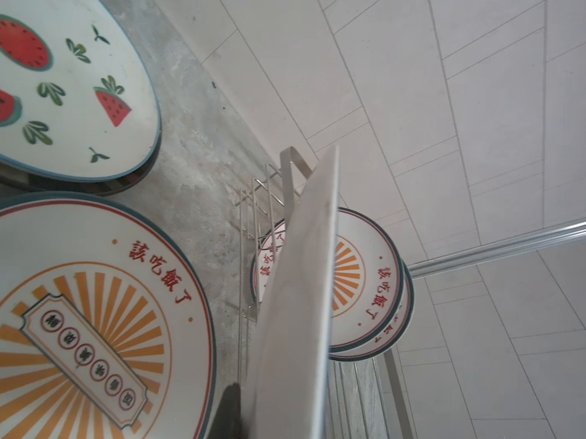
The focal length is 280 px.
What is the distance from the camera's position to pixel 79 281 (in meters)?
0.164

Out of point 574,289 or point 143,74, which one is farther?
point 574,289

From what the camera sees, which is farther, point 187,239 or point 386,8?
point 386,8

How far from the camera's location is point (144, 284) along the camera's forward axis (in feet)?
0.686

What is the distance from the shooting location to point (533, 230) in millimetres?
855

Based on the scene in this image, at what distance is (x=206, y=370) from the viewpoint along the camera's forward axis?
22.2 cm

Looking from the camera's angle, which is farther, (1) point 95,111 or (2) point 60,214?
(1) point 95,111

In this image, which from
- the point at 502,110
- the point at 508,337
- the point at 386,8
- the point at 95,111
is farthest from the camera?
the point at 508,337

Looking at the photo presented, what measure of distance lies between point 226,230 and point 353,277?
0.173 metres

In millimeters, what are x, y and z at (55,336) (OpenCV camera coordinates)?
(-140, 64, 142)

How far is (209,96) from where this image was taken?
0.458 meters

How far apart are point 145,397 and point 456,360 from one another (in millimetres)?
832

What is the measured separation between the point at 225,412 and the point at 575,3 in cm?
68.4

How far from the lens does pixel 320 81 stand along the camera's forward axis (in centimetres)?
55.1

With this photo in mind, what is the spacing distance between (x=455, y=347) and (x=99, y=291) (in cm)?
88.1

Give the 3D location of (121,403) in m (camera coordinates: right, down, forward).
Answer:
(-0.112, 0.112, 0.161)

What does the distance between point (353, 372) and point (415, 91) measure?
1.762 feet

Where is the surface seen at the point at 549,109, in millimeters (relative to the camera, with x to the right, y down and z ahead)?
(458, -184, 615)

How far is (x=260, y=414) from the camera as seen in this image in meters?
0.067

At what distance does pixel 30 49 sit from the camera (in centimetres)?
19.3

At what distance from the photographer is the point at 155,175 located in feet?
0.952

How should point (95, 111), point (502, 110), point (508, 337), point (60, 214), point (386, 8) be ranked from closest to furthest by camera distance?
point (60, 214) → point (95, 111) → point (386, 8) → point (502, 110) → point (508, 337)

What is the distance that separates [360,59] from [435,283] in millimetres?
667
